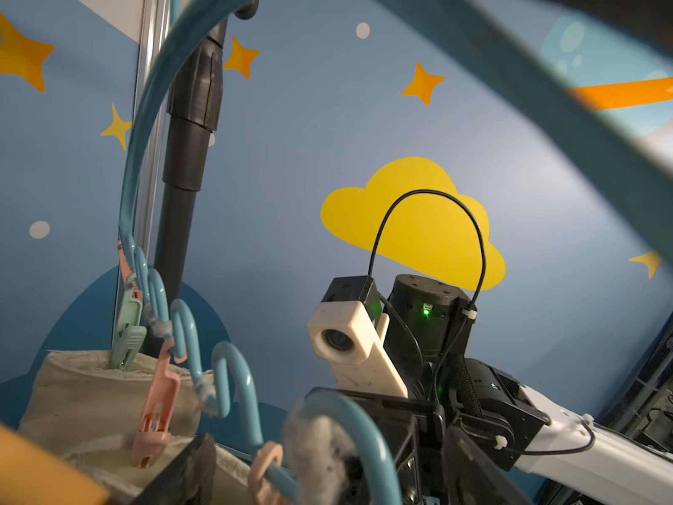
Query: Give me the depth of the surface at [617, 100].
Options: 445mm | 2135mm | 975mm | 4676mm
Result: 445mm
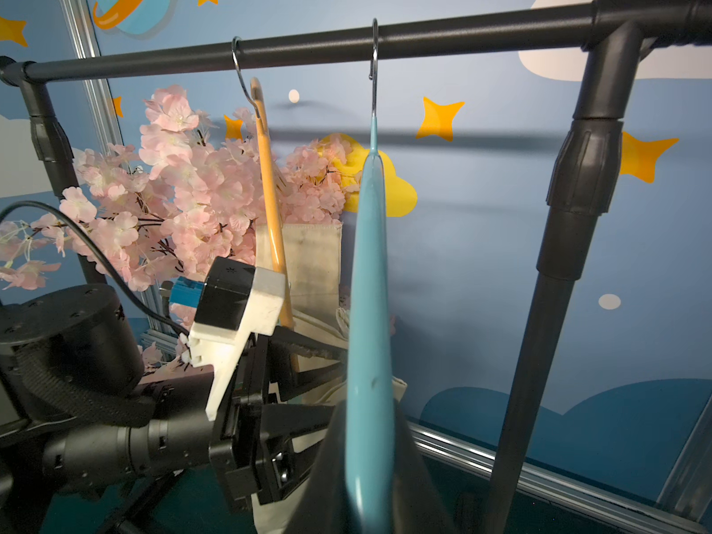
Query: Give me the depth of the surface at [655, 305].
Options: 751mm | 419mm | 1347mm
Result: 419mm
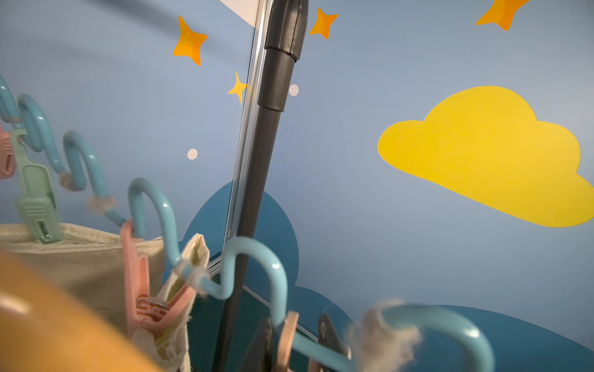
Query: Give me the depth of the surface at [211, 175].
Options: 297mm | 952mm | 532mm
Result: 532mm
